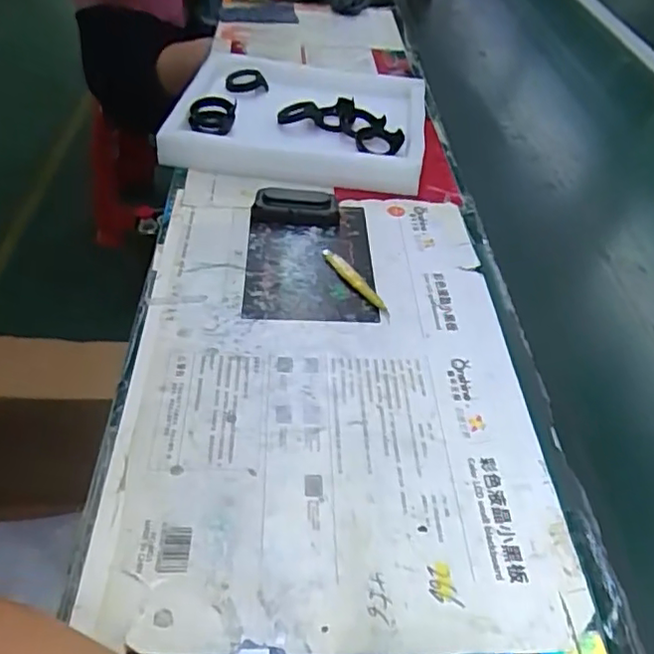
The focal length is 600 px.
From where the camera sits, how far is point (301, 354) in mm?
597

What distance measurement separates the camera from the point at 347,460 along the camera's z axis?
0.512 m

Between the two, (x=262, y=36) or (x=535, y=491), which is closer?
(x=535, y=491)

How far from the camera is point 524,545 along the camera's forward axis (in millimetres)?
467

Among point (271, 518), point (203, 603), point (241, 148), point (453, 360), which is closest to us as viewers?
point (203, 603)

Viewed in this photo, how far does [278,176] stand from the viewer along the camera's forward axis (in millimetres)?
805

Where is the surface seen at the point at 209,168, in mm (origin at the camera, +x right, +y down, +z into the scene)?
(-162, -219, 830)

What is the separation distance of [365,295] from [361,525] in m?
0.267

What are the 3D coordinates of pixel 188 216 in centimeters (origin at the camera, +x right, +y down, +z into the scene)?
(-17.4, -13.9, 75.6)

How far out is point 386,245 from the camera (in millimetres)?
732

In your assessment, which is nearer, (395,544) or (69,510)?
(395,544)

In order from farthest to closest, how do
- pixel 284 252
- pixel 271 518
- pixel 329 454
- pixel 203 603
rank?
pixel 284 252
pixel 329 454
pixel 271 518
pixel 203 603

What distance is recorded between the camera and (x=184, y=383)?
560 mm

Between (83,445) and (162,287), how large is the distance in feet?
2.066

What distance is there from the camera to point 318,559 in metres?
0.447

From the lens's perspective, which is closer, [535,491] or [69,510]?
[535,491]

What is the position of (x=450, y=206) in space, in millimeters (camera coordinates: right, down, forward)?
(166, -162, 807)

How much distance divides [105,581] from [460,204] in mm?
617

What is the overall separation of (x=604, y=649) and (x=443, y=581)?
0.115m

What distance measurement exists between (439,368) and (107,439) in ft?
1.029

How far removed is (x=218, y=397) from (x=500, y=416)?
0.260 metres

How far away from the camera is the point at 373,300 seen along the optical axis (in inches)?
25.64

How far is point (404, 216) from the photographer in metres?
0.790
